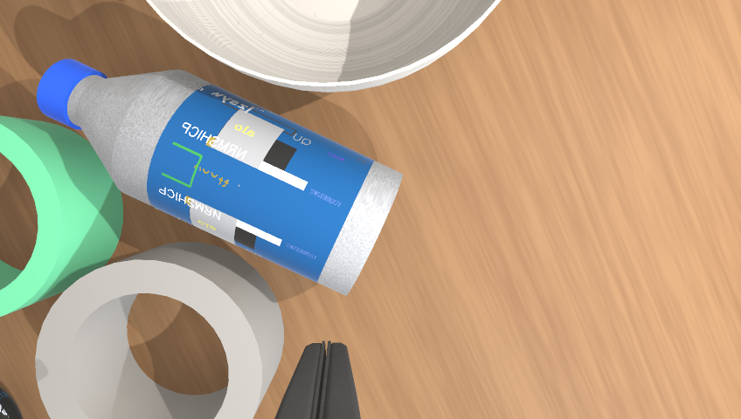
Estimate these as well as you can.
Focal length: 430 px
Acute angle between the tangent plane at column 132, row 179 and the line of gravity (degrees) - 54 deg
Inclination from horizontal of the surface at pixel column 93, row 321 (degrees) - 90 deg
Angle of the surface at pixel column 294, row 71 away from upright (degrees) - 37 deg
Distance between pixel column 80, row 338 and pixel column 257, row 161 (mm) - 128 millimeters
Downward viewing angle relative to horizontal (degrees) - 84 deg
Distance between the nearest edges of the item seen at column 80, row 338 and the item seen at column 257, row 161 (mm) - 16 millimeters
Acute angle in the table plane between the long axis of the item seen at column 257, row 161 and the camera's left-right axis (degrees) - 25 deg
